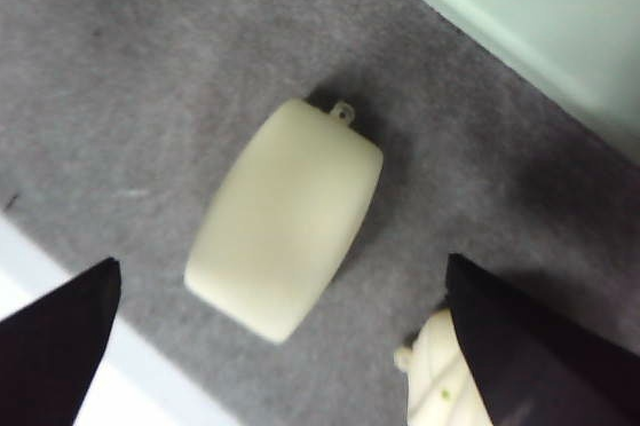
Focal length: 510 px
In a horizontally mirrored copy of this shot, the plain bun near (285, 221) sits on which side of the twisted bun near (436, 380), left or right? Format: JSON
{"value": "right"}
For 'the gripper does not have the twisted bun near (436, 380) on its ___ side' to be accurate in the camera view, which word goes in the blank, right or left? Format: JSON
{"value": "left"}
